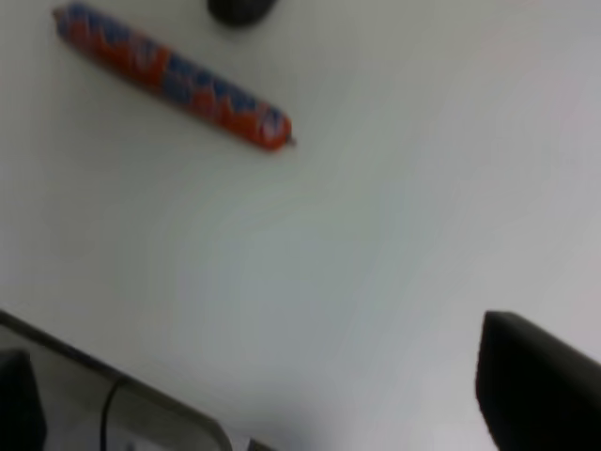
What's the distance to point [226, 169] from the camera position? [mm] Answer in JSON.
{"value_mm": 372}
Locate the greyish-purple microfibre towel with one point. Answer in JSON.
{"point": null}
